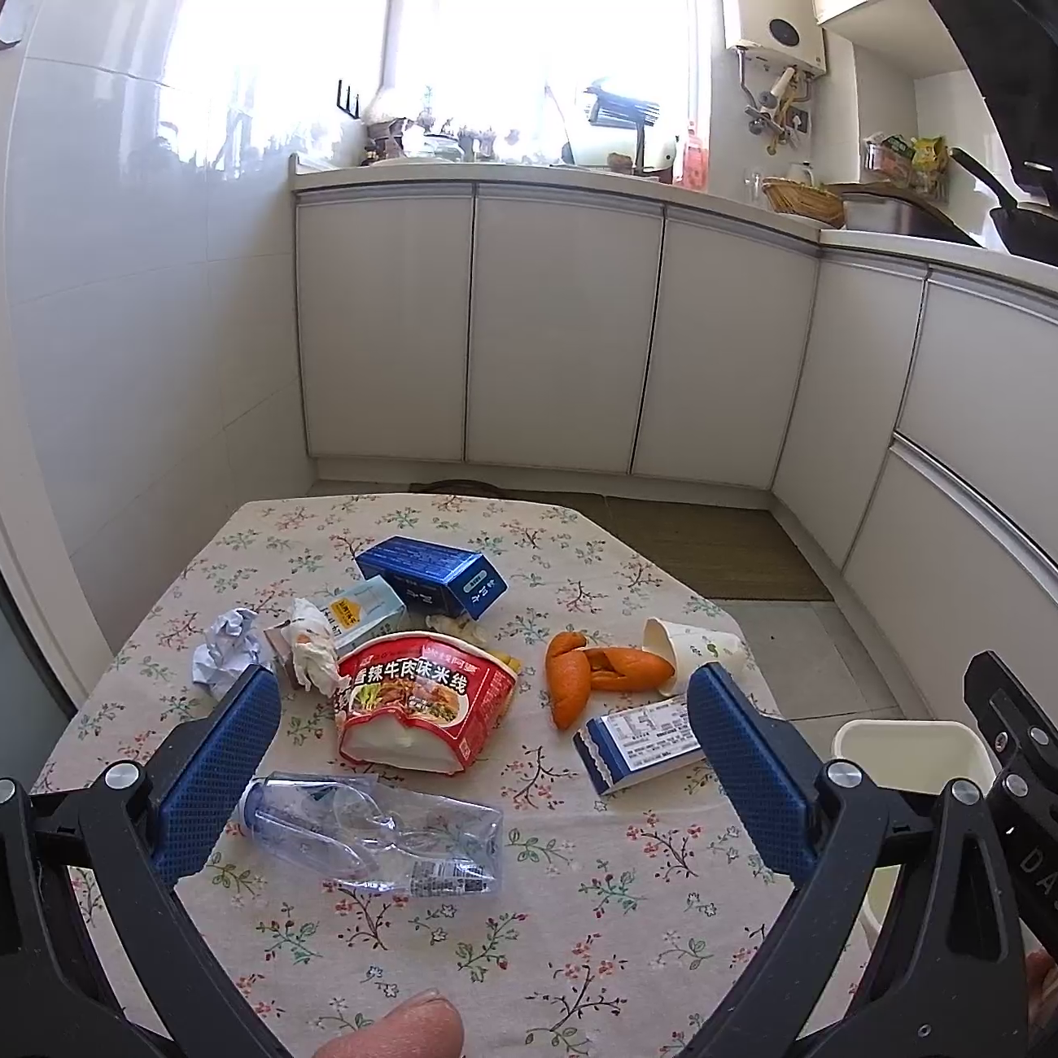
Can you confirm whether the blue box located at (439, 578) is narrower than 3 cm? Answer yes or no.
No
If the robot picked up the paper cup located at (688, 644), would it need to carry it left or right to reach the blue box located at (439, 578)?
left
